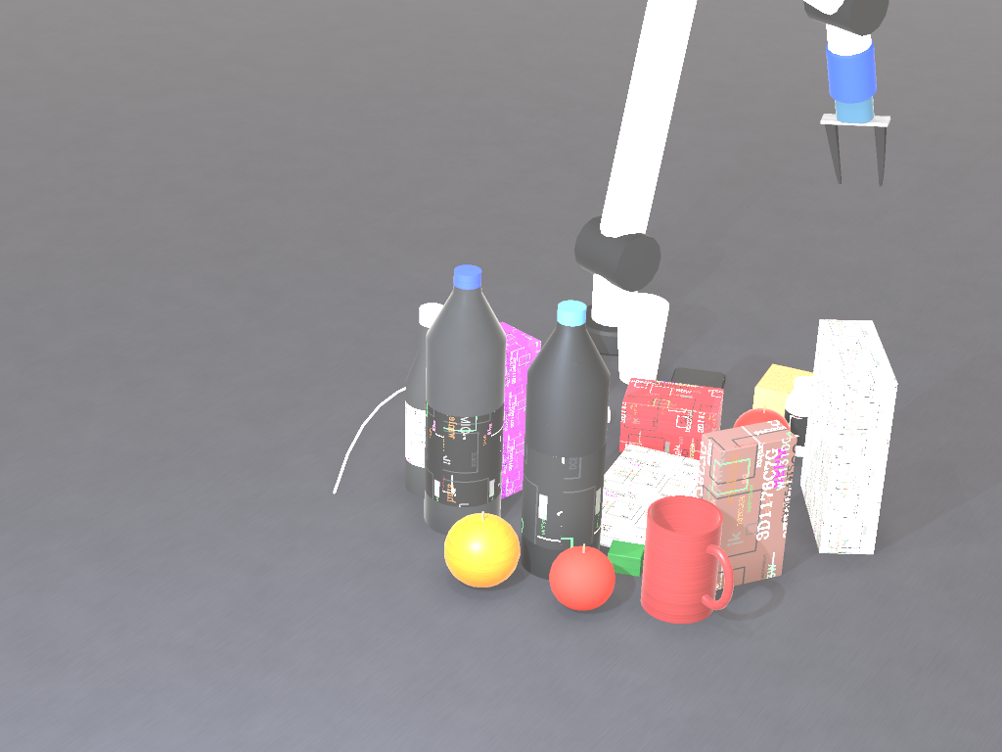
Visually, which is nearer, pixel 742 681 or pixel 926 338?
pixel 742 681

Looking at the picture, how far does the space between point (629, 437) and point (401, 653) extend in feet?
1.64

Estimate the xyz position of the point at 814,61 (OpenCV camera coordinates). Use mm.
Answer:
(630, -632, 3735)

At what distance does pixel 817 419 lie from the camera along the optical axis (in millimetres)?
2131

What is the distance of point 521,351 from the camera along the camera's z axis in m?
2.11

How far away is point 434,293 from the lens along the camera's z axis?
269.3 cm

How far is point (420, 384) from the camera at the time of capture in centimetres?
212.1

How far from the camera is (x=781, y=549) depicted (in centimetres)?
203.8

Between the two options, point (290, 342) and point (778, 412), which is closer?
point (778, 412)

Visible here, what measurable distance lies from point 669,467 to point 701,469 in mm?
242

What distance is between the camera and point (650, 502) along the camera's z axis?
2.16 meters

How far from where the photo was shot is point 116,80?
3.50m

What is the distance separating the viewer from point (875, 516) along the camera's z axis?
2.08 m

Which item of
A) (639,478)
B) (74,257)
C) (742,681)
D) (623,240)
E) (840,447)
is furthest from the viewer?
(74,257)

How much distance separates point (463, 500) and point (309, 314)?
0.62 m

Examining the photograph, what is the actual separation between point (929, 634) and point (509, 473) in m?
0.52

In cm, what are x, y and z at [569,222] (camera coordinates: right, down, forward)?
(10.8, -24.3, 294.4)
